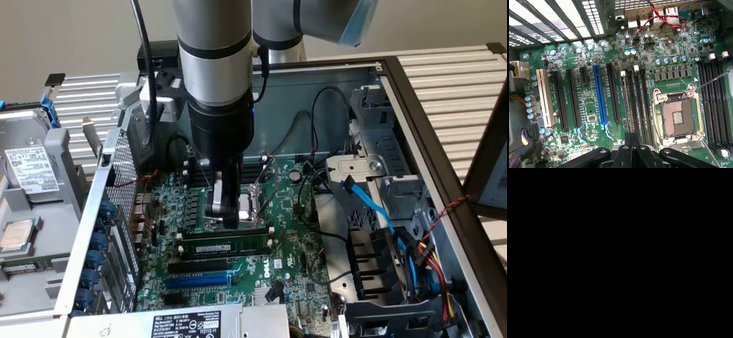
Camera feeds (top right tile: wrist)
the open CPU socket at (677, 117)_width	0.078 m
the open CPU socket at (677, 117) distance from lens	0.220 m
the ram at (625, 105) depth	0.216 m
